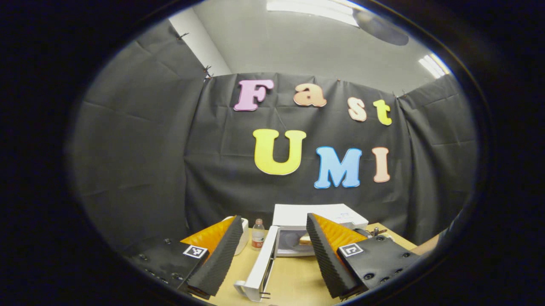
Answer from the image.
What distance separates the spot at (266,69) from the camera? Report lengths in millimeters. About 2280 millimeters
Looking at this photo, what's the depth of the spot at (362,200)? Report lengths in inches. About 31 inches
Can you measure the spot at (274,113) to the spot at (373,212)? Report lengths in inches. About 46 inches
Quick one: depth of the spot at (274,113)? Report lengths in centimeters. About 94 centimeters
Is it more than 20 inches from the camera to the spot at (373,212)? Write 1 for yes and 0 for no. 1
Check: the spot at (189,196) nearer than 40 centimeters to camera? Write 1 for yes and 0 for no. 0
